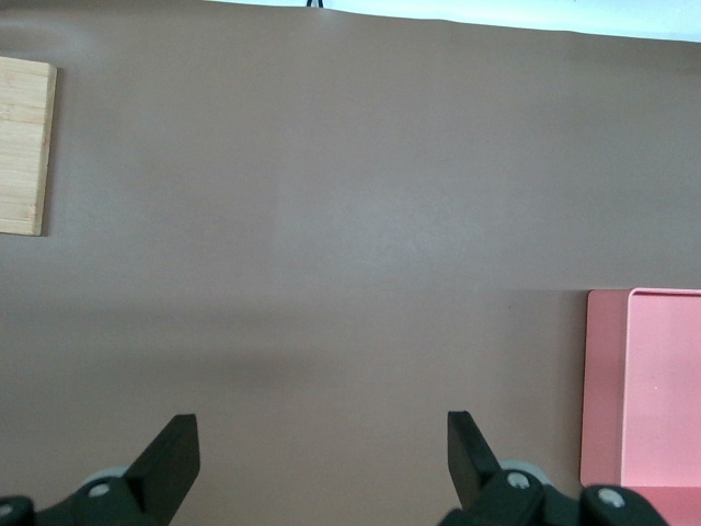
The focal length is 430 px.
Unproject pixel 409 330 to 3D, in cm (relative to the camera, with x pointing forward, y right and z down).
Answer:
(62.5, 8.2, 9.7)

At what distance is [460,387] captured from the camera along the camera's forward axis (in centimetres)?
62.9

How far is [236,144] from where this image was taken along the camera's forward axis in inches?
24.00

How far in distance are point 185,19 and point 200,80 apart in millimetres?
91

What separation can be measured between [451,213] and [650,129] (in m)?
0.338

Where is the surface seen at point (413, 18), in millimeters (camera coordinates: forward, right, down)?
(625, 90, -366)

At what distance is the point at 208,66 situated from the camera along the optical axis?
1.992 feet

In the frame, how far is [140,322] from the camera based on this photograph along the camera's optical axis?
1.974 feet

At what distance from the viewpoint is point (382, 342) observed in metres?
0.622

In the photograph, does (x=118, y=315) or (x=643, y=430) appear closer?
(x=118, y=315)

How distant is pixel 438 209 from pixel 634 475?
1.648 feet

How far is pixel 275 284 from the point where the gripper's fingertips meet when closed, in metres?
0.462

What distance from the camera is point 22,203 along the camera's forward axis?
57.8 centimetres

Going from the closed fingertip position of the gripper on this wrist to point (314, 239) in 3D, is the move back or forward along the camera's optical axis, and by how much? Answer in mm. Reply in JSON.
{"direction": "forward", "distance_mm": 453}

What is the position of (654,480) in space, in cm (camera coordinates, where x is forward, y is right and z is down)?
(64.1, 45.9, 32.9)

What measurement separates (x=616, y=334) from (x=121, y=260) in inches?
27.30

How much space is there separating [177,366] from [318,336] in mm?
205

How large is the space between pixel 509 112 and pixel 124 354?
0.666 meters

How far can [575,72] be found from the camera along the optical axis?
63.9 centimetres

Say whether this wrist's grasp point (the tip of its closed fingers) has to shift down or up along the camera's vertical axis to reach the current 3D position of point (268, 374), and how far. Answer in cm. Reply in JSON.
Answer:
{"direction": "down", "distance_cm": 9.8}

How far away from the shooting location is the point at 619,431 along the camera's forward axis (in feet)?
1.806

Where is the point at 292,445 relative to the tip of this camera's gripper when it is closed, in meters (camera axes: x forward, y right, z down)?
(0.451, -0.077, 0.203)

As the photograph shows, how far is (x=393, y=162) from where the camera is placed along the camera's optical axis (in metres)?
0.623
